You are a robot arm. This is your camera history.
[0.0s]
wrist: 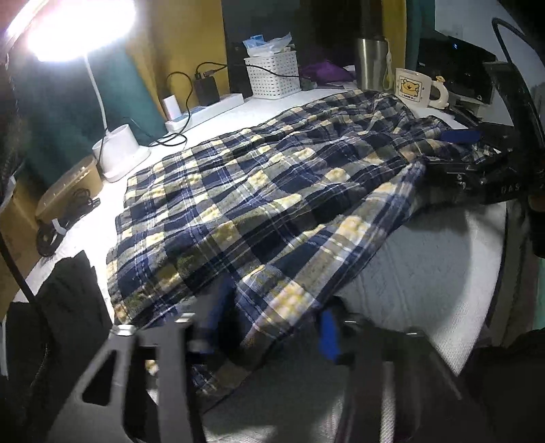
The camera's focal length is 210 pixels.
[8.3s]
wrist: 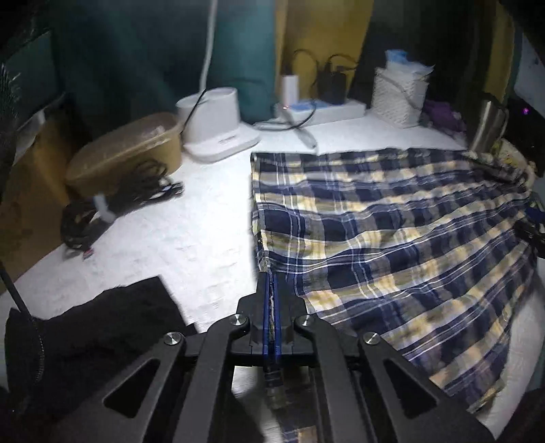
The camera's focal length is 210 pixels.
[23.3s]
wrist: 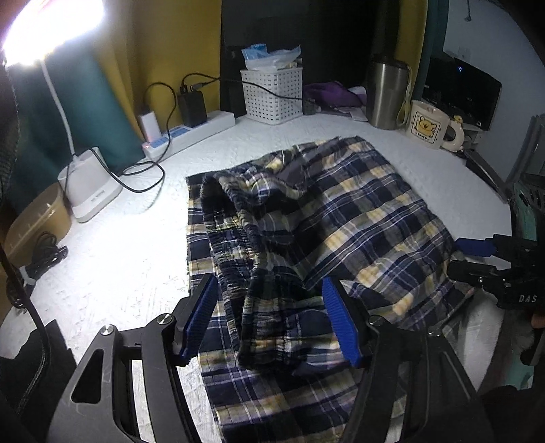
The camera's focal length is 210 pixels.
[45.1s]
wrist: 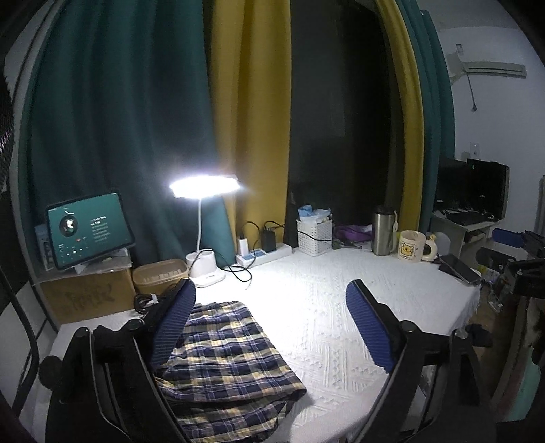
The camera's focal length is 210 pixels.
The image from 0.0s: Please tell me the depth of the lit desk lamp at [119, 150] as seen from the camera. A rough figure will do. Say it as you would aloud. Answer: Thirty centimetres.
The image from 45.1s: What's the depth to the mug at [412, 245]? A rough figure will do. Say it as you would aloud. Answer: Fifty-five centimetres.
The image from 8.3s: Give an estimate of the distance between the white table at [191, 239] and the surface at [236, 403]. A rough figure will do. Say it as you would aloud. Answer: Thirteen centimetres.
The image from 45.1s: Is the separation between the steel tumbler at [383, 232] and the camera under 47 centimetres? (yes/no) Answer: No.
